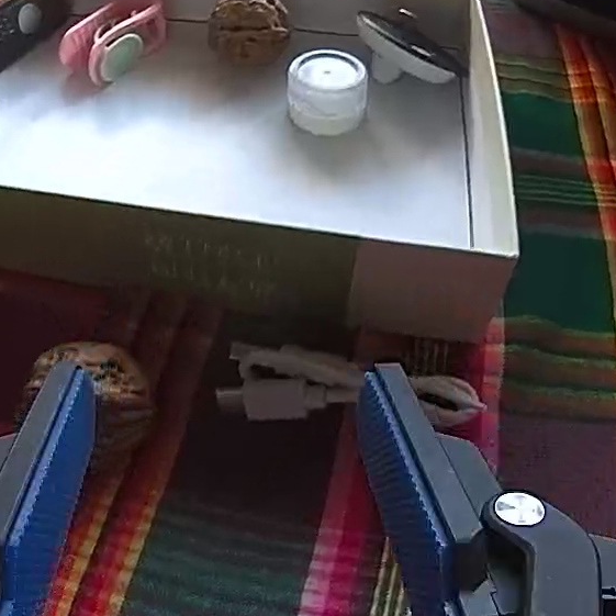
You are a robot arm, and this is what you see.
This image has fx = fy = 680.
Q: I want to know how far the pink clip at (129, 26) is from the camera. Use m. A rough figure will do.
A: 0.25 m
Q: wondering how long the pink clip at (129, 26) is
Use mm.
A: 44 mm
